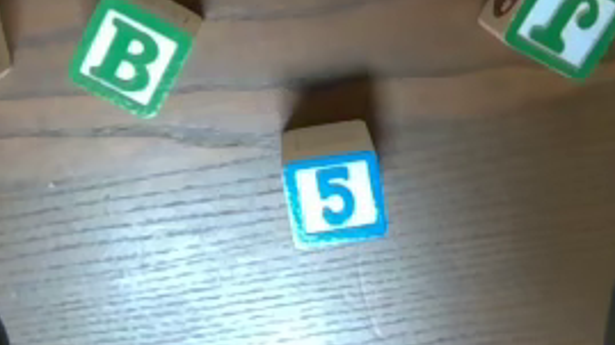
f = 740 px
Tell me the distance from the viewpoint to the spot at pixel <424, 199>. Answer: 11 inches.
Measure the spot at pixel <81, 318> to the spot at pixel <204, 341>, straight line. Answer: 2 inches.
Looking at this photo, is the spot at pixel <341, 225> or the spot at pixel <204, 341> farther from where the picture was taken? Answer: The spot at pixel <204, 341>.
i need the depth for the spot at pixel <81, 318> Answer: 11 inches.
